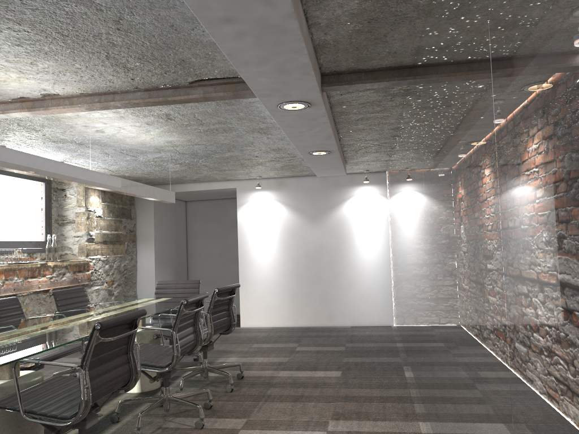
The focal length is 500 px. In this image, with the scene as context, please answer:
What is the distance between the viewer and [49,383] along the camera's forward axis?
2.64m

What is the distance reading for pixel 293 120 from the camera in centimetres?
346

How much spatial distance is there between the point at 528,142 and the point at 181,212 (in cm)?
811

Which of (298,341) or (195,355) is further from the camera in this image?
(298,341)

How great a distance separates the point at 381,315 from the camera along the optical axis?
6.95 metres

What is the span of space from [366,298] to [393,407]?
11.6 ft

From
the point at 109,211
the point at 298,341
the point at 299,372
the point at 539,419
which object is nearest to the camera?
the point at 539,419

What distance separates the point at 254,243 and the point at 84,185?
12.8 feet

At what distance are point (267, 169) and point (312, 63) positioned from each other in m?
4.02

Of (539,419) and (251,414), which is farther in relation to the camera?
(251,414)

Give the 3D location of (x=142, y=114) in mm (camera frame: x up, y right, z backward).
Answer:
(751, -1079, -3689)

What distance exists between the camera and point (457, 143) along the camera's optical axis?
5.37 feet

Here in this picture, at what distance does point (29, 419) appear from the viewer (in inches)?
88.3

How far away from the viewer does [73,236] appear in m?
6.25

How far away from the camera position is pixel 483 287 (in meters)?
1.35

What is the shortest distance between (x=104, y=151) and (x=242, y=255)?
9.46ft

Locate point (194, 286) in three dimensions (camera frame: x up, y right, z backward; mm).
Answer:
(-713, -972, -5118)

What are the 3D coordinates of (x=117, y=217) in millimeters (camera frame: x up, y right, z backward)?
(-12, -2403, -7022)

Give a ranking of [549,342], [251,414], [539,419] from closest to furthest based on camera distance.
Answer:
[549,342], [539,419], [251,414]

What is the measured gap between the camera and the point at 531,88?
899 mm

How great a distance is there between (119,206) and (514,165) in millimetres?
6702

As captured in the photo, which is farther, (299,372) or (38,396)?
(299,372)

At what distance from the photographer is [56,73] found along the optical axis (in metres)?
2.78
